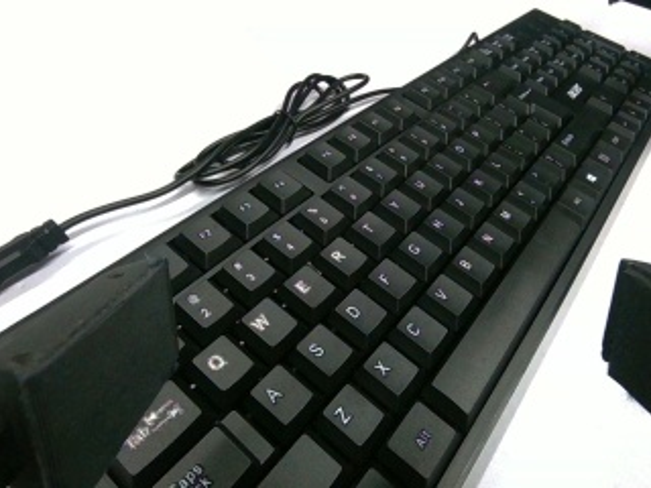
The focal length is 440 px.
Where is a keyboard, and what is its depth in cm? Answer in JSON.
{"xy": [375, 269], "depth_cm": 16.2}
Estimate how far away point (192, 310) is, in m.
0.139
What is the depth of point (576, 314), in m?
0.186
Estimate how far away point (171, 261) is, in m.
0.149
